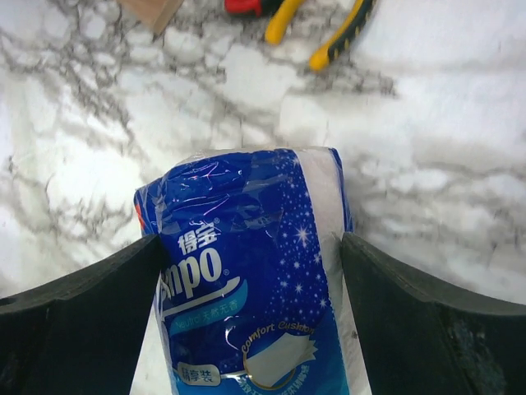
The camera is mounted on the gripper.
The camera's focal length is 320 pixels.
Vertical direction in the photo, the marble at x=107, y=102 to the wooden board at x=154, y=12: up.
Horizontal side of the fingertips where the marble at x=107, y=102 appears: left
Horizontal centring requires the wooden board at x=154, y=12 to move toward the right.
